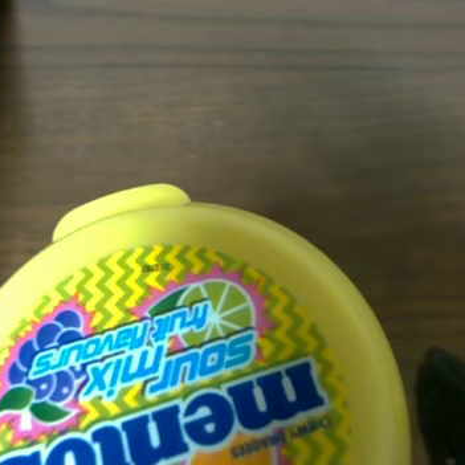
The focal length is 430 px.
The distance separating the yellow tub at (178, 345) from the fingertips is 3.2 cm.
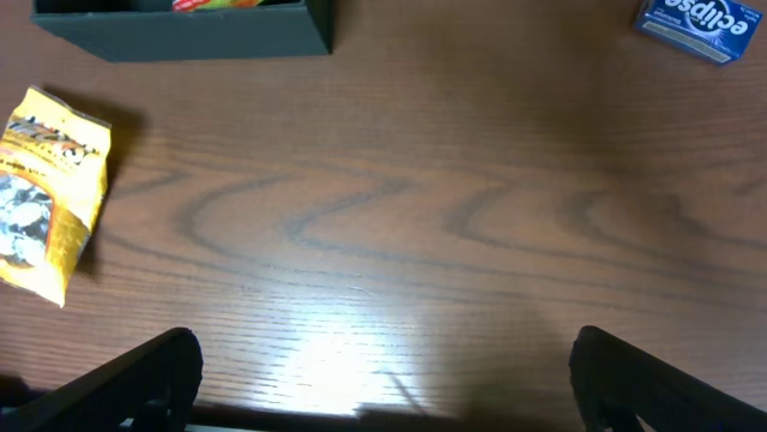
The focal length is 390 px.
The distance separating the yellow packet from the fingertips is 35.2 cm.
